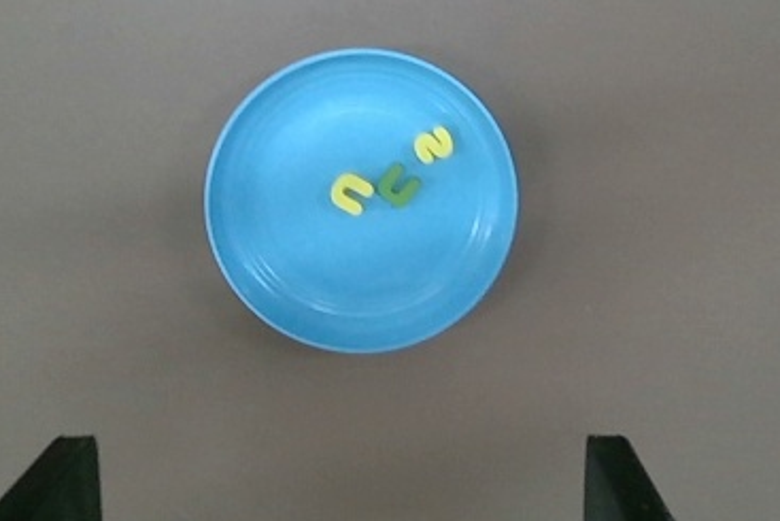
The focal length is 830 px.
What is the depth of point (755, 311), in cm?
58.1
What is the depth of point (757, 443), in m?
0.60
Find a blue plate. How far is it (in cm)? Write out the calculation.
Position in the image: (375, 260)
Opposite edges: (207, 200), (517, 200)
Size in pixels = 517 − 207 = 310 px
True size ≈ 19.8 cm
Depth = focal length × true size / size in pixels = 830 × 19.8 / 310 = 53.0 cm
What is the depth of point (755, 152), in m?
0.56
